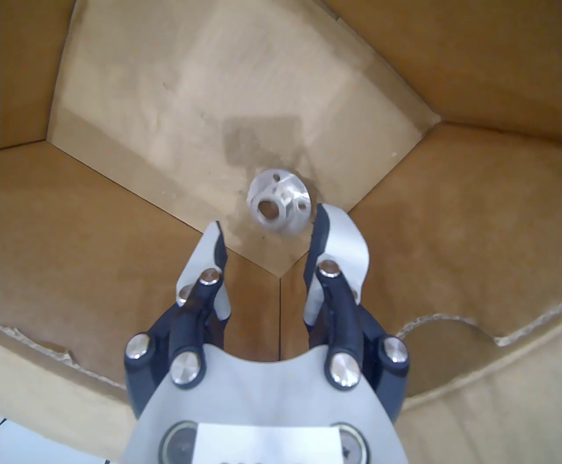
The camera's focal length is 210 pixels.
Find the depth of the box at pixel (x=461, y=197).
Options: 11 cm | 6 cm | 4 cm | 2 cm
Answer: 11 cm
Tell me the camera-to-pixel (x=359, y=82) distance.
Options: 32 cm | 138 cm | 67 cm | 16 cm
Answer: 16 cm
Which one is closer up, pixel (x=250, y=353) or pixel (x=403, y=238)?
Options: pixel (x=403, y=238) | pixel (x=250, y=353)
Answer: pixel (x=403, y=238)
